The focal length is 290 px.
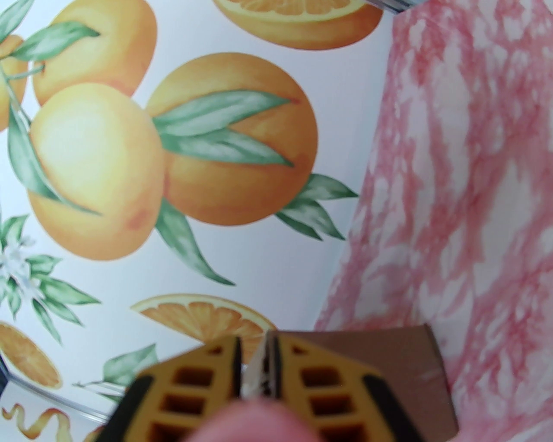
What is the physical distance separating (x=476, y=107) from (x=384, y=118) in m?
0.187

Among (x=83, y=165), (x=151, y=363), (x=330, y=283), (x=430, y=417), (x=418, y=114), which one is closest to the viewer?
(x=430, y=417)

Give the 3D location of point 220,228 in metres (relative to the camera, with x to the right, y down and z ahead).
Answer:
(-0.062, 0.034, 0.462)

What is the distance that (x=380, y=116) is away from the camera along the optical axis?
1.295 feet

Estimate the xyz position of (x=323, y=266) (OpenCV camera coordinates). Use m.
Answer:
(0.115, 0.105, 0.501)

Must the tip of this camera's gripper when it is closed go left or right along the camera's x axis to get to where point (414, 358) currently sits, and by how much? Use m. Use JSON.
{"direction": "right", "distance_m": 0.137}

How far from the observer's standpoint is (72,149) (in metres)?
0.394

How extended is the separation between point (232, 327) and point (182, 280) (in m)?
0.143

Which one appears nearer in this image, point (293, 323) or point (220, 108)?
point (220, 108)

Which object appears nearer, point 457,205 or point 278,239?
point 457,205

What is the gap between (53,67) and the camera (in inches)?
13.48

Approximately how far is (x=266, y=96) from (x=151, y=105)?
17.2 cm

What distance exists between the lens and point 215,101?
39.9 cm

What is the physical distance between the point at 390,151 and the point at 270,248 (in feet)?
0.817

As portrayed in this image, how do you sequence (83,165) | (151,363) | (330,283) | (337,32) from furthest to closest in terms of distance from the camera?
(151,363)
(330,283)
(83,165)
(337,32)

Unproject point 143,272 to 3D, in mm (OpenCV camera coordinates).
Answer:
(-208, 116, 477)

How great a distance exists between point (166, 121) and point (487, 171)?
1.349ft

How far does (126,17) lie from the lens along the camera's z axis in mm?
336

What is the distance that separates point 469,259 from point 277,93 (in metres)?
0.338

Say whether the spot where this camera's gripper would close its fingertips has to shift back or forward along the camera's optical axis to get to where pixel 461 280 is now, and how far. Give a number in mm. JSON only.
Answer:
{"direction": "forward", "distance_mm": 113}

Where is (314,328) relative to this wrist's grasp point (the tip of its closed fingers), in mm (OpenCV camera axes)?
(103, 181, 415)

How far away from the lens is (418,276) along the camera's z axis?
265 mm

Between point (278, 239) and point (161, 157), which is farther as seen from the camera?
point (278, 239)

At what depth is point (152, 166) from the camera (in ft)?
1.377

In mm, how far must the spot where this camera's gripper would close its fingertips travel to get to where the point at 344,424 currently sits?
48

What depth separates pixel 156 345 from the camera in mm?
535

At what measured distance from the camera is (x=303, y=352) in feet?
0.247
